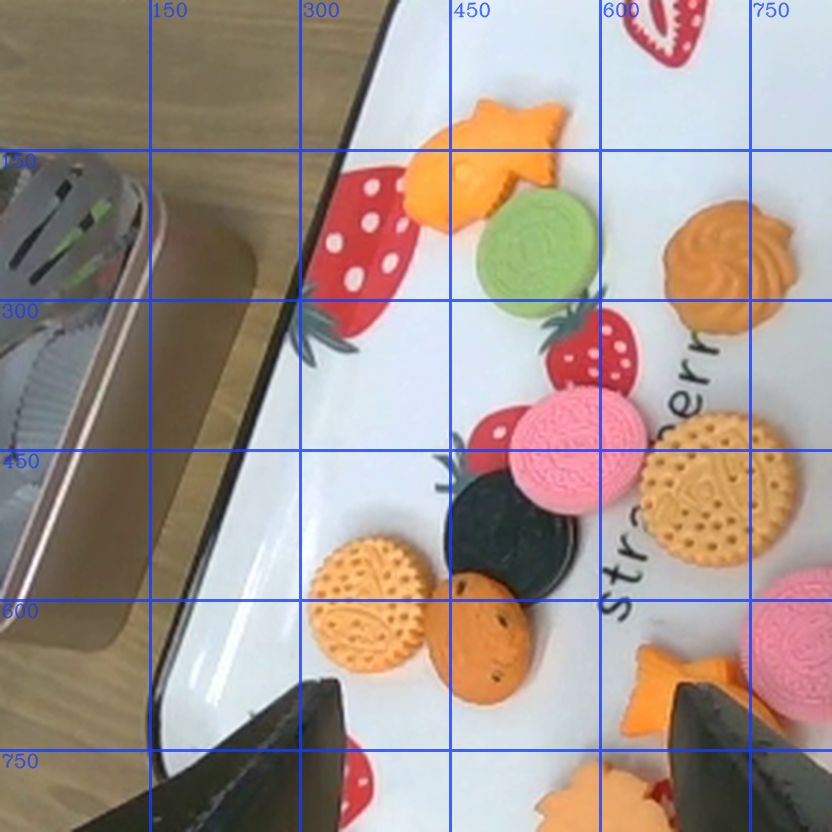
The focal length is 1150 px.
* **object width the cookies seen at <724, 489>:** 4.8 centimeters
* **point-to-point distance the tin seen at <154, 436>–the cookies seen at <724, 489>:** 22.7 centimeters
